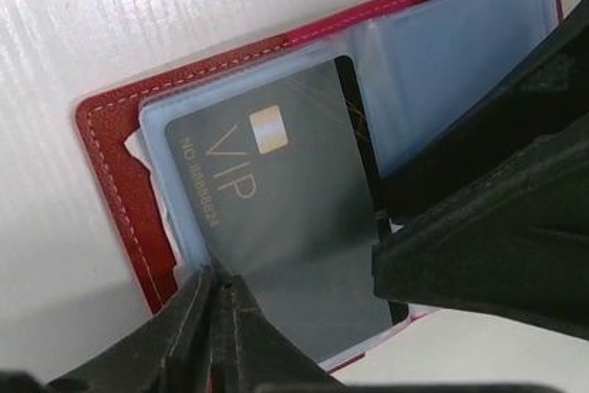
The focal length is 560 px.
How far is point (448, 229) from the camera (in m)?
0.12
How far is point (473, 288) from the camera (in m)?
0.13
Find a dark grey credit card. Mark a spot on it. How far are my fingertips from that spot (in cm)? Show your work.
Where the fingertips would meet: at (211, 288), depth ≈ 14.9 cm
Dark grey credit card: at (271, 164), depth ≈ 14.7 cm
Forward = object depth - fingertip depth = 14.7 - 14.9 = -0.2 cm
Right of the fingertips ≈ 1.6 cm
Down from the fingertips ≈ -3.3 cm
Total distance = √(forward² + right² + down²) = √((-0.2)² + 1.6² + (-3.3)²) = 3.7 cm
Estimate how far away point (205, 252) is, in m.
0.15
